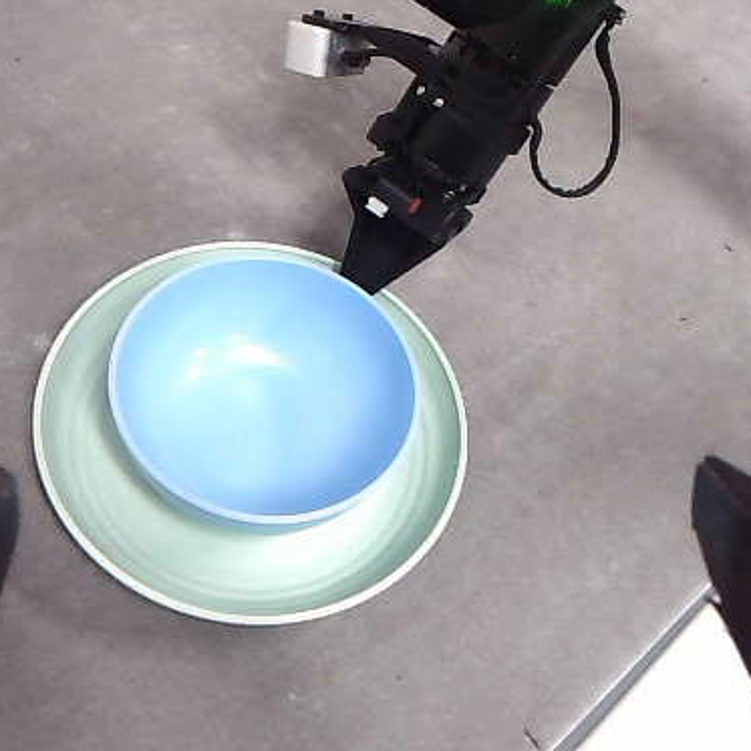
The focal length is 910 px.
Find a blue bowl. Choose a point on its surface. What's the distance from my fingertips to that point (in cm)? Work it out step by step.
Where the fingertips would meet: pixel (366, 488), depth: about 12.3 cm
Blue bowl: pixel (260, 379), depth: about 46.0 cm
Forward = object depth - fingertip depth = 46.0 - 12.3 = 33.7 cm
Right of the fingertips: about -5.1 cm
Down from the fingertips: about 2.6 cm
Total distance = sqrt(forward^2 + right^2 + down^2) = sqrt(33.7^2 + (-5.1)^2 + 2.6^2) = 34.2 cm
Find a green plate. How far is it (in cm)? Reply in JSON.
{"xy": [204, 568], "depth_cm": 39.3}
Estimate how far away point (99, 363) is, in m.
0.451
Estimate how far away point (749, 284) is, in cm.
58.0
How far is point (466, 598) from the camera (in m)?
0.414
